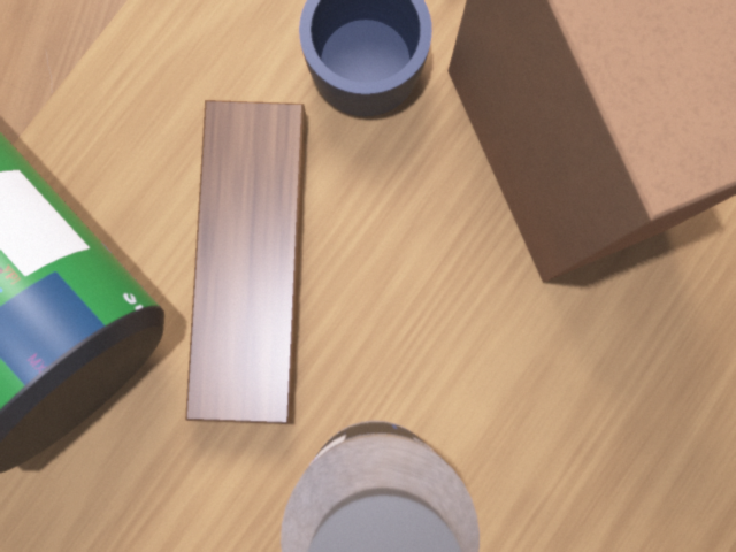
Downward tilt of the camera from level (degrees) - 83 degrees
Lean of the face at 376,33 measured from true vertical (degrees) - 90 degrees
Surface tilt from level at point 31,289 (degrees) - 29 degrees
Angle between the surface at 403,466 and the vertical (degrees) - 20 degrees
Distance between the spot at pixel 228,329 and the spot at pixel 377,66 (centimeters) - 11 centimetres
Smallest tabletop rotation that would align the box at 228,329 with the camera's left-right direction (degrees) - 88 degrees
